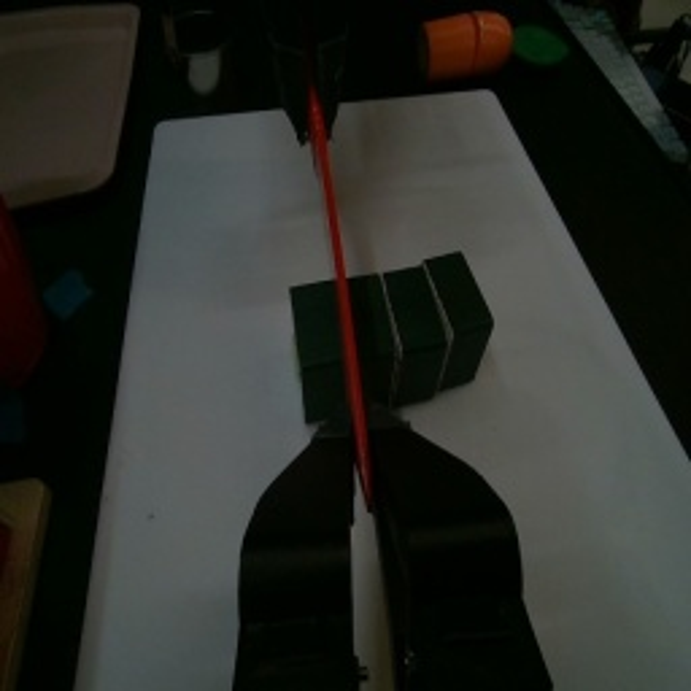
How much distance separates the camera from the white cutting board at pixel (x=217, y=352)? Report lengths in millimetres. 228
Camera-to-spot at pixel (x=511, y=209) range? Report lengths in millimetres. 287
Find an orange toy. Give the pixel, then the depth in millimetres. (x=465, y=36), 343mm
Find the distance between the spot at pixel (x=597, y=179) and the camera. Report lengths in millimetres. 309
